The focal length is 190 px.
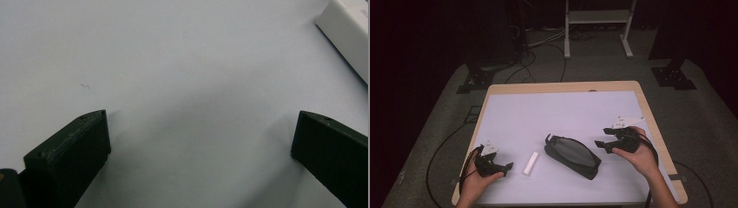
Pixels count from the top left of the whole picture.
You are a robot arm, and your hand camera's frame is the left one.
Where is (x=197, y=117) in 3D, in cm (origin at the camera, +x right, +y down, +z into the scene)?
(0.7, 0.7, 10.6)

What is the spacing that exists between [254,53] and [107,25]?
0.348 feet

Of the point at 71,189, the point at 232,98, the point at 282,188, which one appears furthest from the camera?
the point at 232,98

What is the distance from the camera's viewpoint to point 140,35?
13.3 centimetres

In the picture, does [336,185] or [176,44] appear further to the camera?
[176,44]

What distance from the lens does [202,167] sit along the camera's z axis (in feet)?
0.311

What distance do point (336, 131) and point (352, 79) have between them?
77 millimetres

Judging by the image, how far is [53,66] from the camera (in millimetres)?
123

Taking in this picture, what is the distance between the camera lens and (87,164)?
70mm

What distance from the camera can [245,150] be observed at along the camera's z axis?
0.098 meters

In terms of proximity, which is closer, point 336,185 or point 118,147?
point 336,185

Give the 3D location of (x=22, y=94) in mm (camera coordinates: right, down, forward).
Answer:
(-99, -6, 114)

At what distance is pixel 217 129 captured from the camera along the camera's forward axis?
0.103 m

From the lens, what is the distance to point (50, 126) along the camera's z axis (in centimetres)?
10.5

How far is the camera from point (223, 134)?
10.2cm

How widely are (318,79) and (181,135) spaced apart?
91 millimetres

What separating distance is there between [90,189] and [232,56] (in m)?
0.110

